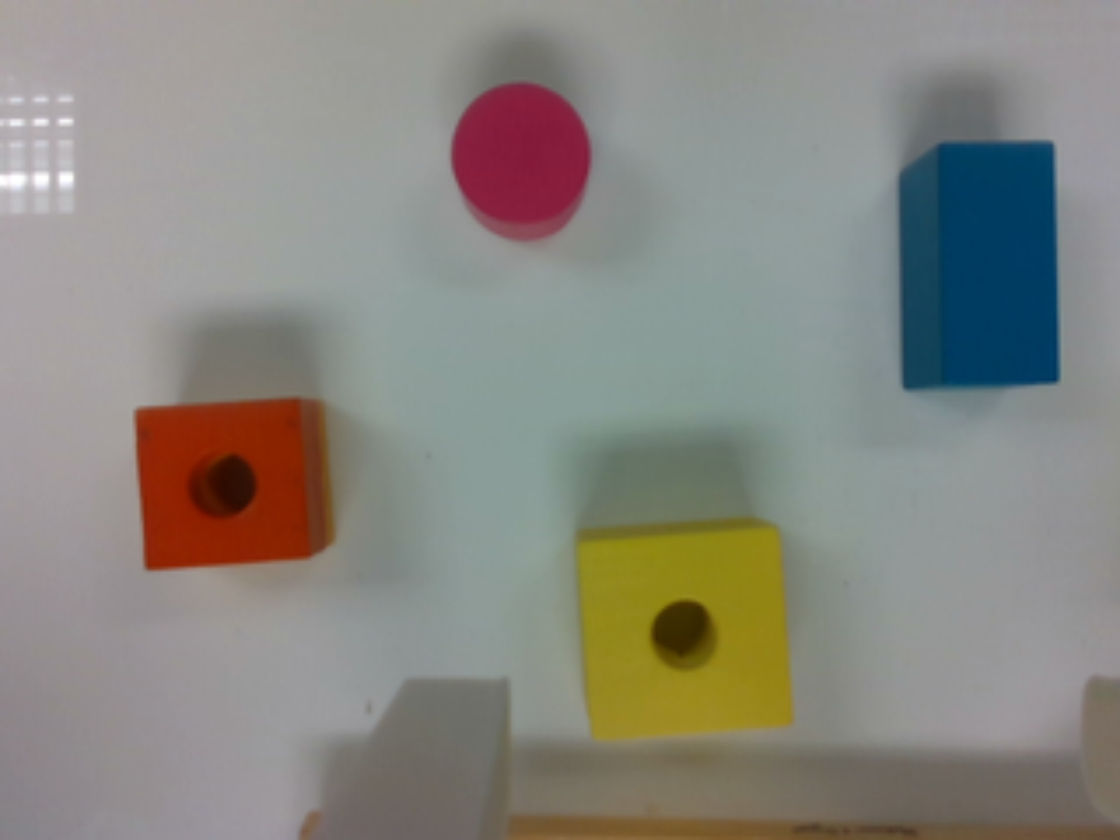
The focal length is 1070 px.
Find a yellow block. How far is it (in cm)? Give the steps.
Pixel: (687, 645)
Edge pixels: (676, 527), (691, 733)
Size in the image = sqrt((691 - 676)**2 + (733 - 527)**2) = 207 px
Actual size ~ 5.0 cm
Distance from the camera = focal length * actual size / size in the image = 1070 * 5.0 / 207 = 25.8 cm
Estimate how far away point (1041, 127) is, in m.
0.29
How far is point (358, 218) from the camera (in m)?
0.29
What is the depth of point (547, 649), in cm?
29.2
